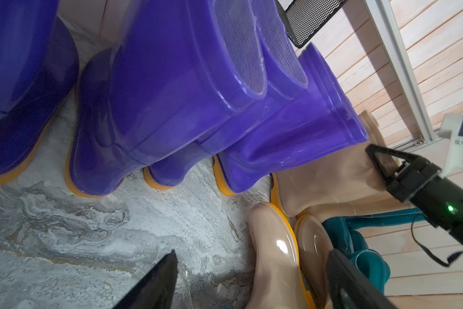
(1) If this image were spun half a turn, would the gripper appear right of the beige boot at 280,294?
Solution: yes
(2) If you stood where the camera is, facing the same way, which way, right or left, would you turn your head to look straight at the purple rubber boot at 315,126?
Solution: right
